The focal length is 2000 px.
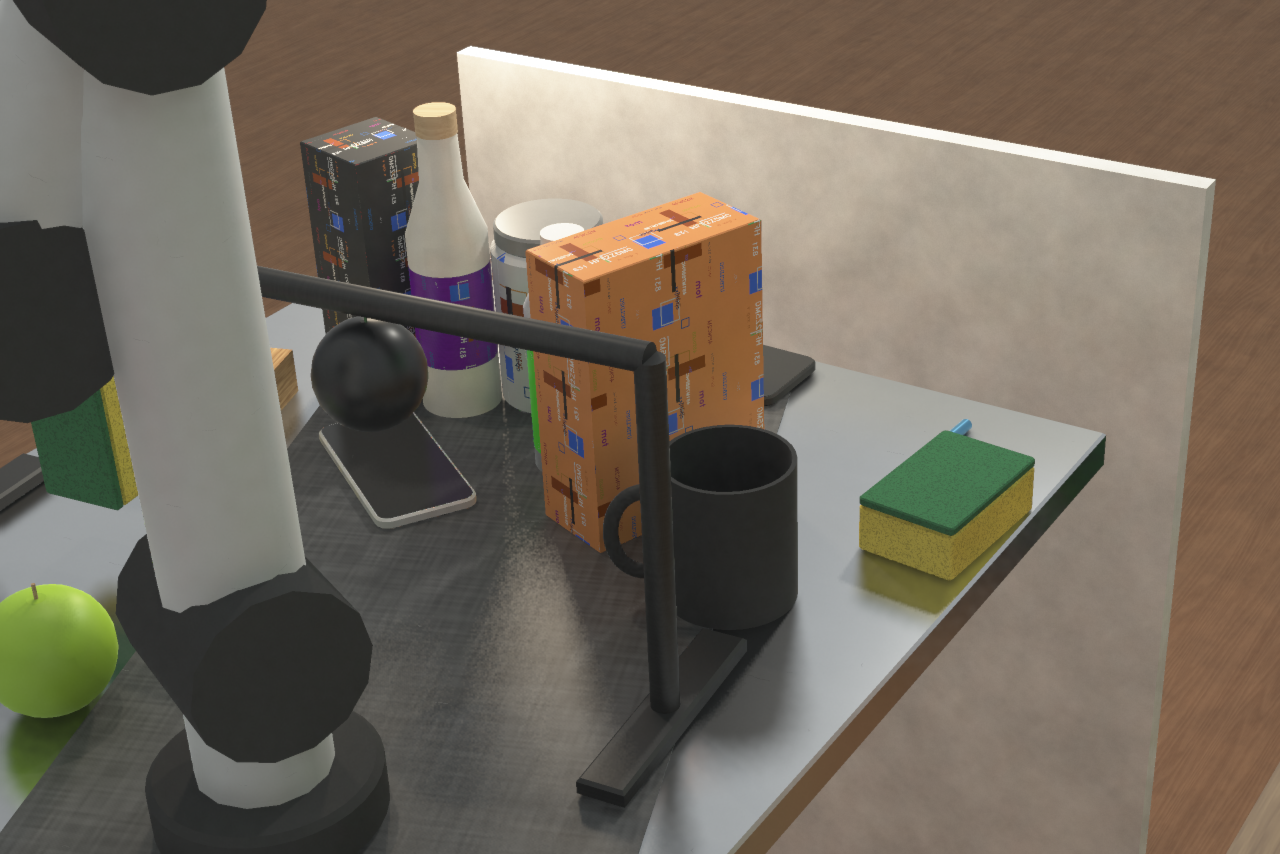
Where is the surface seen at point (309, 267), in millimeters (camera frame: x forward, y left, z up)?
(3750, 620, 299)

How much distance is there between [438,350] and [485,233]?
0.094 m

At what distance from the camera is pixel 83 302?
3.021 ft

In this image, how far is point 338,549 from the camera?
1337 millimetres

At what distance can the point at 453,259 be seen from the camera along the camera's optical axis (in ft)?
4.685

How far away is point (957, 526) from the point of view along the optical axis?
125.7 centimetres

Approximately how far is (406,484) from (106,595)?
0.217m

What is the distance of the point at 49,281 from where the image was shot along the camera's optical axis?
90.8 centimetres

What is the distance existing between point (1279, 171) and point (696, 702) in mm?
3129

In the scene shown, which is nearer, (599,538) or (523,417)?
(599,538)

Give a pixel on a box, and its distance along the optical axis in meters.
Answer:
(667,300), 1.270 meters

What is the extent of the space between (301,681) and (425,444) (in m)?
0.447

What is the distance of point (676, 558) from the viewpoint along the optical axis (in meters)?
1.229

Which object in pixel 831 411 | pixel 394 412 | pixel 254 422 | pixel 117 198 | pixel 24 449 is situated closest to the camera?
pixel 117 198

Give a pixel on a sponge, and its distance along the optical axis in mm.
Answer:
(946, 504), 1279 mm

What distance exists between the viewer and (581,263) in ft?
4.083

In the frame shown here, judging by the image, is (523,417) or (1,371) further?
(523,417)

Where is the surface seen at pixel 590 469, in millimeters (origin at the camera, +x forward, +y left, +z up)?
(1291, 32, -27)

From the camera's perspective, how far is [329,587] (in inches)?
40.02
